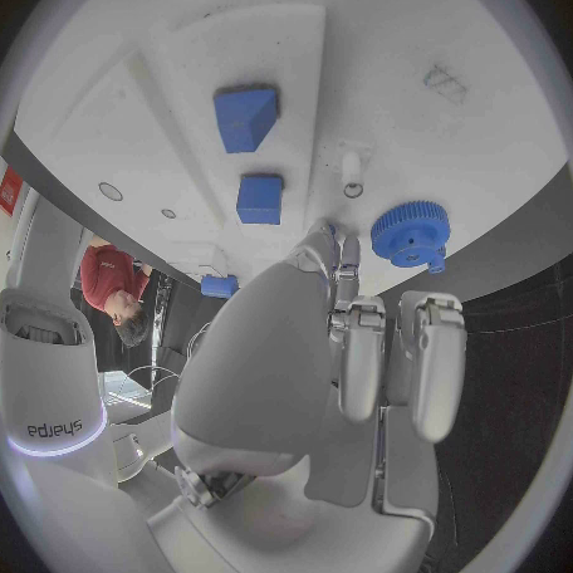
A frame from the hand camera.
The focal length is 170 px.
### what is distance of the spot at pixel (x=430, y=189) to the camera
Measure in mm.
75 mm

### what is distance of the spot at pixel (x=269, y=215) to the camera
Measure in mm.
80 mm

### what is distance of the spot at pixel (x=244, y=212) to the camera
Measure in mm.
78 mm

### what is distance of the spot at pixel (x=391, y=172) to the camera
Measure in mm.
75 mm

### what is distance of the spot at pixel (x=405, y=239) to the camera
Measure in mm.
100 mm

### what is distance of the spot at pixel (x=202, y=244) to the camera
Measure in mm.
177 mm

